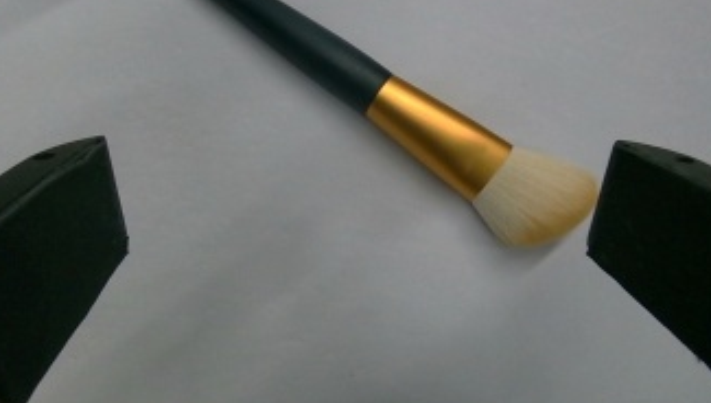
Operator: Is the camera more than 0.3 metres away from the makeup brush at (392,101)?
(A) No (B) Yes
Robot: (A) No
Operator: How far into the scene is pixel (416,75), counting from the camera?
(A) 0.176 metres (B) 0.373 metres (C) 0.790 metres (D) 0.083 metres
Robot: (A) 0.176 metres
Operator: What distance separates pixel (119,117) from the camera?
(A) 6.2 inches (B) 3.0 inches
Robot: (A) 6.2 inches
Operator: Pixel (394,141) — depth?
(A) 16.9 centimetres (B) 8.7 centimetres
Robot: (A) 16.9 centimetres
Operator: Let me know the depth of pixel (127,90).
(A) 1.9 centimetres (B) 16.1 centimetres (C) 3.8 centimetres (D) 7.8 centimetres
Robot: (B) 16.1 centimetres
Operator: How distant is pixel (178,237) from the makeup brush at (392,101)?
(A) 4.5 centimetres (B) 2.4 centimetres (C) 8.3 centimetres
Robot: (C) 8.3 centimetres
